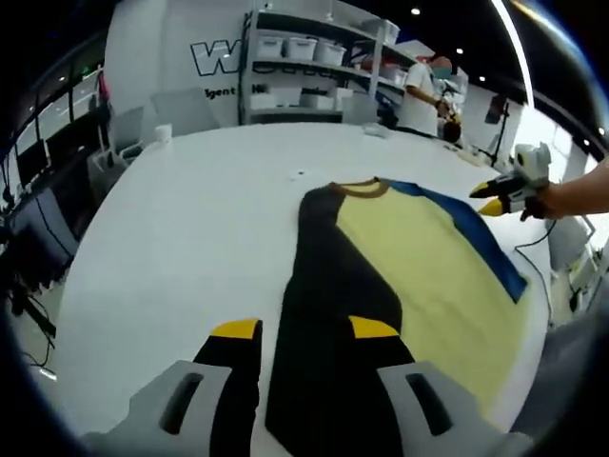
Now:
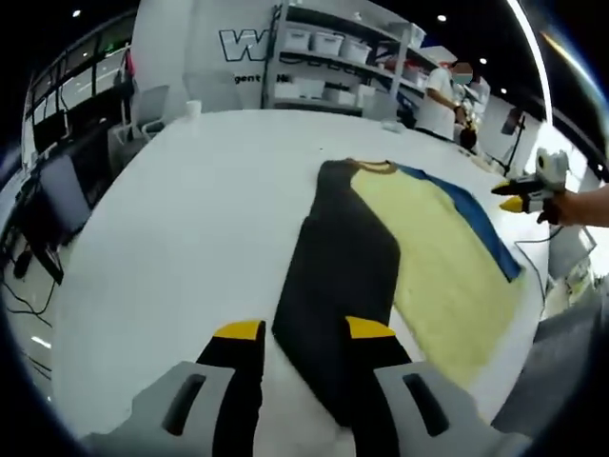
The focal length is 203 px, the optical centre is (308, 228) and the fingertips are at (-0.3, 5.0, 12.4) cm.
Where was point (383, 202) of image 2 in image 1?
[376, 237]
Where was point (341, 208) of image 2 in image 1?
[328, 260]
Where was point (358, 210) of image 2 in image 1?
[348, 257]
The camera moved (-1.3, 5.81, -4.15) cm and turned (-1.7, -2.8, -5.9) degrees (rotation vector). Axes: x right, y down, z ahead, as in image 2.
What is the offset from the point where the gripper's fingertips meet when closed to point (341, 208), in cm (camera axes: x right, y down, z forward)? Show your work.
Match in image 1: (328, 260)
Lens distortion: small
Corrected for the turn = (328, 260) rotated by (1.7, 2.8, 5.9) degrees = (335, 256)
Parallax in y = 256 - 208 = 48 px
Pixels from centre = 256 - 228 = 28 px
Depth = (focal length · move down - pixels from centre · move ahead) / parallax = (203 · 5.81 - 28 · (-4.15)) / 48 = (1179.43 - (-116.2)) / 48 = 1295.63 / 48 = 27.0 cm
Right of the camera = (x - centre x) · depth / focal length = (341 - 308) · 27.0 / 203 = 4.4 cm
Down from the camera = (y - centre y) · depth / focal length = (208 - 228) · 27.0 / 203 = -2.7 cm
Offset = (right, down, depth) - fingertips = (4.4, -2.7, 27.0) - (-0.3, 5.0, 12.4) = (4.7, -7.7, 14.6) cm
Between the fingers? no
